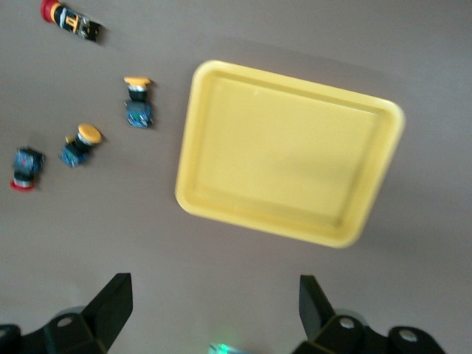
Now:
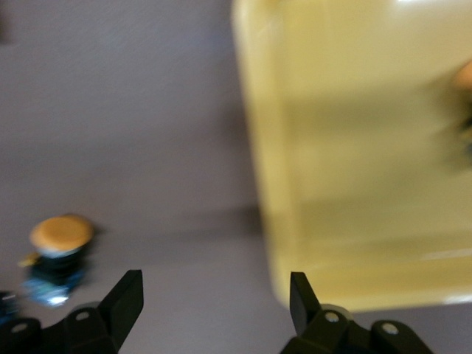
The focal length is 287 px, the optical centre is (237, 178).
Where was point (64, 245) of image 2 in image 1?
[88, 138]
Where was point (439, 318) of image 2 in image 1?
[250, 244]
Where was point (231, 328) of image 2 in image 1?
[150, 215]
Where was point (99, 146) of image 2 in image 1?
[123, 100]
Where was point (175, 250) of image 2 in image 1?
[138, 162]
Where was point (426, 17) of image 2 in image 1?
[270, 104]
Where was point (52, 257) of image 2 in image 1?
[81, 140]
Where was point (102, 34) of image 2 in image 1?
[144, 57]
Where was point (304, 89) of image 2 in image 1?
[217, 112]
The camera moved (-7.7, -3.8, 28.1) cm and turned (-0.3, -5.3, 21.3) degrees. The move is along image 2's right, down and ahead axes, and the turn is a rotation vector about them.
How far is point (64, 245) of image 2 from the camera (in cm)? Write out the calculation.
Match in image 1: (88, 138)
Lens distortion: small
Without the rotation = (88, 138) rotated by (0.3, 5.3, -21.3) degrees = (115, 188)
Shift in y = 188 - 245 = -57 px
Pixels from centre = 188 - 178 = 10 px
Depth = (focal length · move down - pixels from centre · move ahead) / shift = (287 · (-3.8) - 10 · 28.1) / (-57) = (-1090.6 - 281) / (-57) = -1371.6 / (-57) = 24.1 cm
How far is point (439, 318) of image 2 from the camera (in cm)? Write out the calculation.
Match in image 1: (250, 244)
Lens distortion: small
Without the rotation = (250, 244) rotated by (0.3, 5.3, -21.3) degrees = (299, 229)
Shift in x = 299 - 439 = -140 px
Pixels from centre = 299 - 237 = 62 px
Depth = (focal length · move right - pixels from centre · move ahead) / shift = (287 · (-7.7) - 62 · 28.1) / (-140) = (-2209.9 - 1742.2) / (-140) = -3952.1 / (-140) = 28.2 cm
